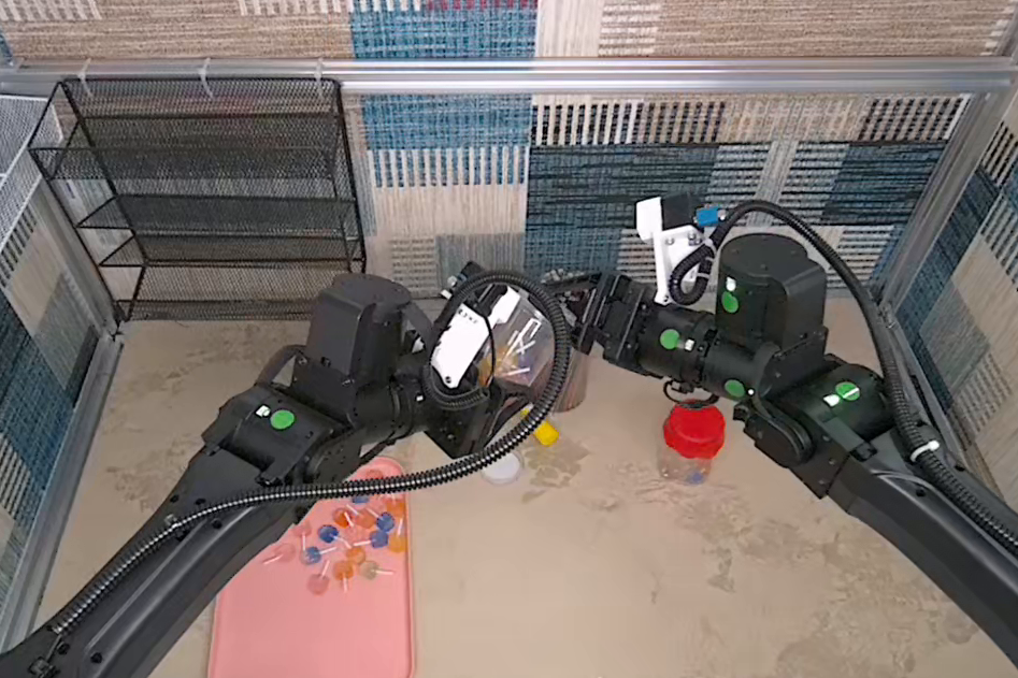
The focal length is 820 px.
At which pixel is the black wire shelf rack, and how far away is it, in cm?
(176, 190), 110.6 cm
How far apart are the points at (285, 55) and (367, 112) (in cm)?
12.0
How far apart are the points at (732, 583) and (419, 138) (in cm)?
67.5
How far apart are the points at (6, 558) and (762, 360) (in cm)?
91.4
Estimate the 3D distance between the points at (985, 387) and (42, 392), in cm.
124.3
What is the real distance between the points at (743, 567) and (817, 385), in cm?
47.5
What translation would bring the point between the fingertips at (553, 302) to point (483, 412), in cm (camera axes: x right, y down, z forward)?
-6.2, 9.3, -7.8
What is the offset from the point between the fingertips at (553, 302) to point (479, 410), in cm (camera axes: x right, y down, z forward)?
-6.5, 9.2, -8.0
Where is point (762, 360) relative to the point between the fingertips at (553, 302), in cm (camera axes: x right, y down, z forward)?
12.2, 5.5, -17.0
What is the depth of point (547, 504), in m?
1.02
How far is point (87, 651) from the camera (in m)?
0.43
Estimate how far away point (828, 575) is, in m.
0.95
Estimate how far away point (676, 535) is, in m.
0.99
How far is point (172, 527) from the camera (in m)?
0.48
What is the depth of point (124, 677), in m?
0.44
